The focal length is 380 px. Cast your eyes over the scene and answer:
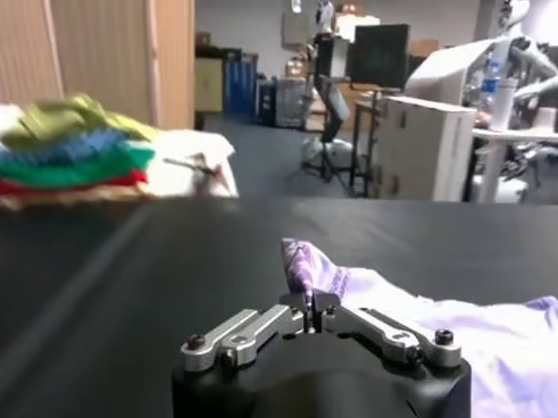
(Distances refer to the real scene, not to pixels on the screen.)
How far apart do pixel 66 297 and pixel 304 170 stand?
3.440 m

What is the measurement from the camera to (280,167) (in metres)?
3.842

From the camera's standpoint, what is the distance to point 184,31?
2198mm

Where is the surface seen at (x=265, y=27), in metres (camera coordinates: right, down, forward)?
(-0.248, -3.374, 6.955)

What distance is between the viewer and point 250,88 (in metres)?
7.374

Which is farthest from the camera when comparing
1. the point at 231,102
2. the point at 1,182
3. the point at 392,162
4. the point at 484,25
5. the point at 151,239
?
the point at 231,102

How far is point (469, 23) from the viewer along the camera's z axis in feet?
20.413

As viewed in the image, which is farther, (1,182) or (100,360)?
(1,182)

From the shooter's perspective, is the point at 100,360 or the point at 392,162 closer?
the point at 100,360

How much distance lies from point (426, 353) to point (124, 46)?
208.8cm

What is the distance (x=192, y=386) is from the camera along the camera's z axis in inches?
5.76

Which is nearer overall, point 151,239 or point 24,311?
point 24,311

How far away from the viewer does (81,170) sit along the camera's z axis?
587 mm

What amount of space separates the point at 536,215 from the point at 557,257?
0.155 m

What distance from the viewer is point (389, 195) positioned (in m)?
1.800

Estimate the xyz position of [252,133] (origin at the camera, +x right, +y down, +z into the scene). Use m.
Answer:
(-0.378, -1.111, 5.522)

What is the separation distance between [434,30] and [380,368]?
744.6cm

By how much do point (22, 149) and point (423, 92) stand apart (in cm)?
255.7

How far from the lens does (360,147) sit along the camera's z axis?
3.543m

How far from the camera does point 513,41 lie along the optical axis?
2449 millimetres

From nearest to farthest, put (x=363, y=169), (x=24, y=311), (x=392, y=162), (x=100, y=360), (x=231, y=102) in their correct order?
1. (x=100, y=360)
2. (x=24, y=311)
3. (x=392, y=162)
4. (x=363, y=169)
5. (x=231, y=102)

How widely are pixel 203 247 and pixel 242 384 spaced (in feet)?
1.033

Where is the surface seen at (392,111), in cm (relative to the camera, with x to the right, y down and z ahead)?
(53.0, -45.1, 171.5)
